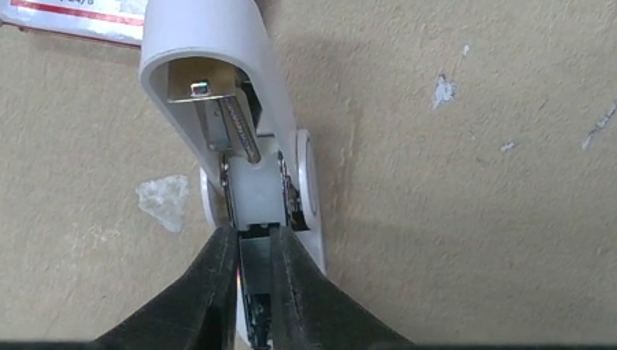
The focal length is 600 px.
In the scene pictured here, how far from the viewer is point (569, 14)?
15.9cm

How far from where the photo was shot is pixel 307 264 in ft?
0.38

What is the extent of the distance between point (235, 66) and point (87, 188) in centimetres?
9.3

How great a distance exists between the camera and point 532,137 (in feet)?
0.54

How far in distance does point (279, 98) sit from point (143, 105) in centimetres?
6.6

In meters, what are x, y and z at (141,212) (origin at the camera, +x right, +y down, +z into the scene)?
(-0.051, 0.011, 0.177)

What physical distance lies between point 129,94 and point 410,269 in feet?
0.32

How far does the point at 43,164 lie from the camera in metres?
0.18

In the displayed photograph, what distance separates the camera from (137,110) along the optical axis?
17.2cm

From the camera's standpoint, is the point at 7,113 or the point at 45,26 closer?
the point at 45,26

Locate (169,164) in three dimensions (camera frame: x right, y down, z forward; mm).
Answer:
(-41, -3, 174)

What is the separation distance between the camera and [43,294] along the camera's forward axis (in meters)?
0.18

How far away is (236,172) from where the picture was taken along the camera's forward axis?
0.15 meters

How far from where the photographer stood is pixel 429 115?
0.544 ft

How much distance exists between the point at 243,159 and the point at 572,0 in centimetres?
9.4

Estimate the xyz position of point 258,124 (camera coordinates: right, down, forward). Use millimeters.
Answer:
(-11, -11, 129)

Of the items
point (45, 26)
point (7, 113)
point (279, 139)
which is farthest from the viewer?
point (7, 113)

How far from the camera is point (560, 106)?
0.16 m

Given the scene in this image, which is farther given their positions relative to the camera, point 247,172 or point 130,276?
point 130,276

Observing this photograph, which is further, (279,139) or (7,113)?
(7,113)

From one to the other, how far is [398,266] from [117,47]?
0.10m

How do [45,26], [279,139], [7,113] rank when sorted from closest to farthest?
[279,139] < [45,26] < [7,113]

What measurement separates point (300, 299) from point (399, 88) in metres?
0.09
